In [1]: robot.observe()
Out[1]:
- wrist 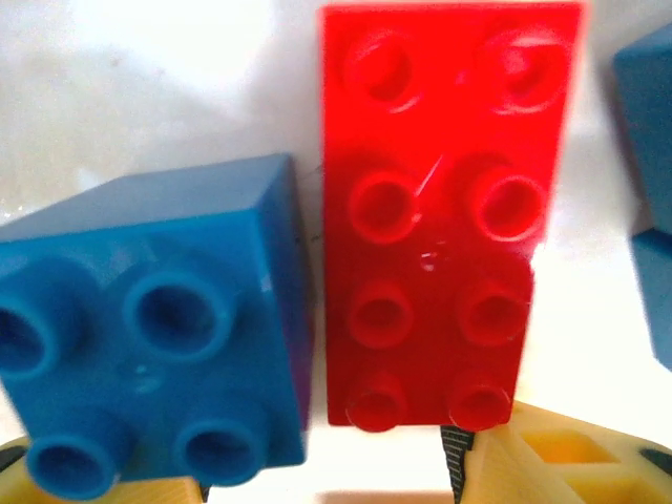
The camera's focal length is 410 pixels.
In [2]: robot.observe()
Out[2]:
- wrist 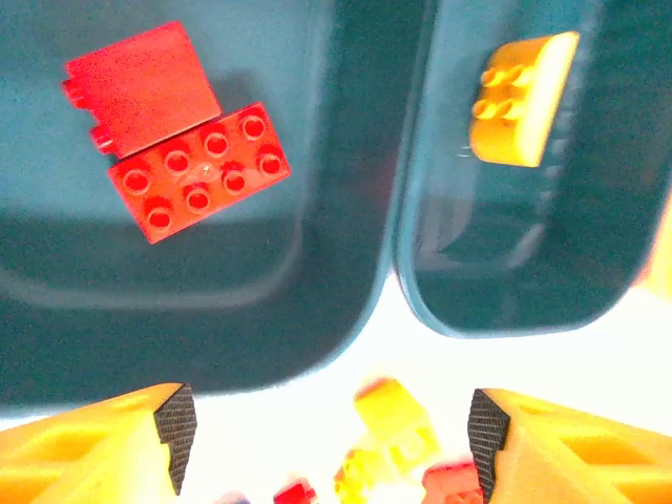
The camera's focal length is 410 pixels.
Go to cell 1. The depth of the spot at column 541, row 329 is 85 mm.
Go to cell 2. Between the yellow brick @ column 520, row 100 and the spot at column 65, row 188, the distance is 206 mm.
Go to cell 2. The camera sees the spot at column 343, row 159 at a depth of 178 mm.
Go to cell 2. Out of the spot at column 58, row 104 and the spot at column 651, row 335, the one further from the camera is the spot at column 651, row 335.
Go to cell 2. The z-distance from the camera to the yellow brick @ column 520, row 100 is 198 mm.
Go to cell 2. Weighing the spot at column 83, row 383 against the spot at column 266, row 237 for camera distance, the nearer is the spot at column 83, row 383.
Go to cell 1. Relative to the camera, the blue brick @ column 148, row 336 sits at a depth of 37 mm.
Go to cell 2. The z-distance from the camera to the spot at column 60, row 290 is 170 mm.
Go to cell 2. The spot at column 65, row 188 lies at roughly 162 mm from the camera.
